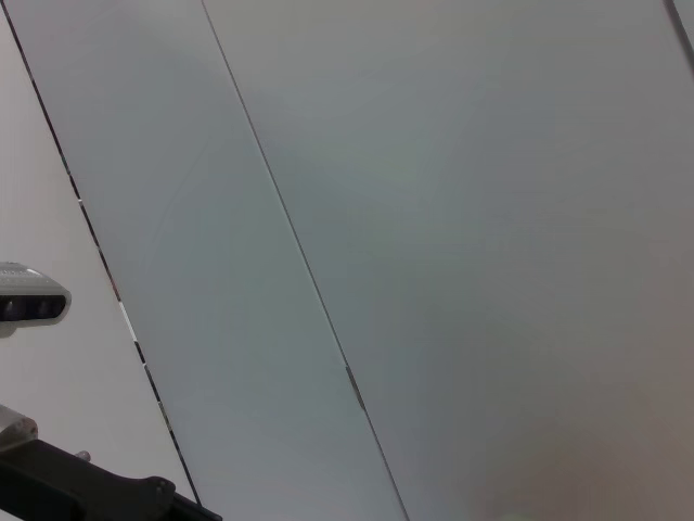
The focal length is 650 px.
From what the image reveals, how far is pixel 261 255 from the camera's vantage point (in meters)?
0.712

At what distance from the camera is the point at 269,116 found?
25.59 inches

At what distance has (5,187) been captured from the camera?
889 millimetres

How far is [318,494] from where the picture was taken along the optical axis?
29.72 inches

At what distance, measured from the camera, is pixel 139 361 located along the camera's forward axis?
37.18 inches

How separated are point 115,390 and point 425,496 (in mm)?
485

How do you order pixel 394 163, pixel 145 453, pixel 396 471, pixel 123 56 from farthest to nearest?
pixel 145 453 > pixel 123 56 > pixel 396 471 > pixel 394 163

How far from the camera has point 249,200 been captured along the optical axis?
2.305ft

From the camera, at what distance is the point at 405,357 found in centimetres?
61.3

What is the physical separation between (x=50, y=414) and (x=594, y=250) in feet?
2.336

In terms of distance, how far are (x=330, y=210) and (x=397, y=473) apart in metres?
0.272

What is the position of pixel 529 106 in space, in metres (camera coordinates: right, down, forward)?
(0.125, -0.111, 0.472)

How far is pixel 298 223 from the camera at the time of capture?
66.1cm

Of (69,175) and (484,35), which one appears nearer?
(484,35)

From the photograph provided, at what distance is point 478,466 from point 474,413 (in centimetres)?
5.2

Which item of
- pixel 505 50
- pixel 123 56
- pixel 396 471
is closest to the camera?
pixel 505 50

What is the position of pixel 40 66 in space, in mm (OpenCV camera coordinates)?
(-437, -272, 925)

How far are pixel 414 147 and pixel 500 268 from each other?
12.3 centimetres

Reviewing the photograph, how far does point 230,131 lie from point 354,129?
172mm

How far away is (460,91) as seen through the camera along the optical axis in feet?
1.657

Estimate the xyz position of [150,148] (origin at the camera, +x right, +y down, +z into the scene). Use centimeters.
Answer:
(-24.7, -13.8, 80.0)

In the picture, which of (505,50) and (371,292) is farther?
(371,292)

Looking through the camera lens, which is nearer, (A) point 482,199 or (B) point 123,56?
(A) point 482,199
